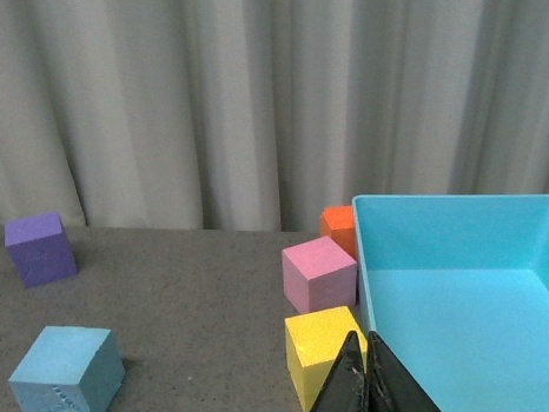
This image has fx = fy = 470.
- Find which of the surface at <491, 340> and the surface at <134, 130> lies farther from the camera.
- The surface at <134, 130> is further away.
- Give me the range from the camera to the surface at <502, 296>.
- I'd say 50.7 cm.
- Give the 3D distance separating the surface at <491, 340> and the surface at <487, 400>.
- Estimated: 7.8 cm.
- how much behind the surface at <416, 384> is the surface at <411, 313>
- Close to 41.1 cm.
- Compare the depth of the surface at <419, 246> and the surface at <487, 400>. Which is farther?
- The more distant is the surface at <419, 246>.
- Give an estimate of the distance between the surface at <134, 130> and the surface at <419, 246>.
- The distance is about 37.7 cm.
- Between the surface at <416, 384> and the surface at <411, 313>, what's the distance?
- Roughly 43.8 cm.
